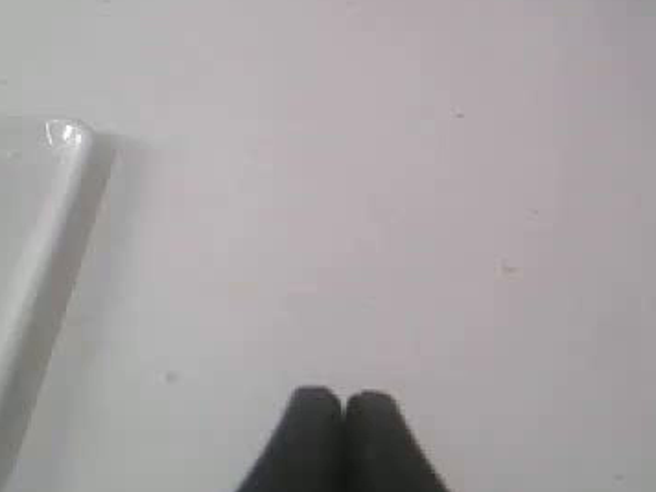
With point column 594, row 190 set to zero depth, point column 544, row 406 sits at -111 mm.
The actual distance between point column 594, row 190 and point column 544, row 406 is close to 150 mm.
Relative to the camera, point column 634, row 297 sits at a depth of 382 mm.
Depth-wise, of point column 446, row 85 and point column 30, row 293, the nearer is point column 30, row 293.
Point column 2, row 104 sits 550 mm from the camera.
